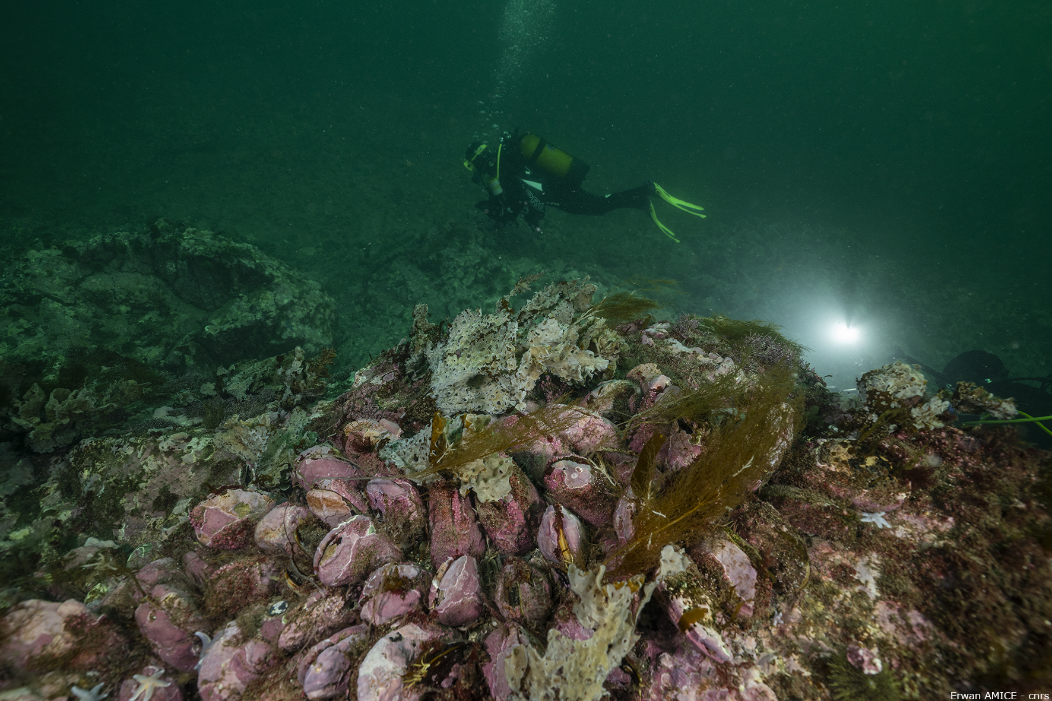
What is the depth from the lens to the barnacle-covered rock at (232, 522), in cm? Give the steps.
Edges: (191, 511), (269, 510)
Actual size across the view ≈ 12.9 cm
Apparent size = √((269 − 191)² + (511 − 510)²) = 78 px
Focal length ≈ 430 px
Depth = focal length × actual size ÷ apparent size = 430 × 12.9 ÷ 78 = 71.1 cm
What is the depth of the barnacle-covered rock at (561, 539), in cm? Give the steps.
Edges: (560, 504), (560, 565)
Actual size across the view ≈ 8.9 cm
Apparent size = 565 − 504 = 61 px
Depth = focal length × actual size ÷ apparent size = 430 × 8.9 ÷ 61 = 62.7 cm
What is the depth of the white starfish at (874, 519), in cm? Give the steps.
Edges: (860, 521), (888, 521)
Actual size across the view ≈ 4.0 cm
Apparent size = 888 − 860 = 28 px
Depth = focal length × actual size ÷ apparent size = 430 × 4.0 ÷ 28 = 61.4 cm
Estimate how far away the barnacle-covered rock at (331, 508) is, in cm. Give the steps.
Edges: (311, 489), (344, 521)
Actual size across the view ≈ 7.3 cm
Apparent size = √((344 − 311)² + (521 − 489)²) = 46 px
Depth = focal length × actual size ÷ apparent size = 430 × 7.3 ÷ 46 = 68.2 cm
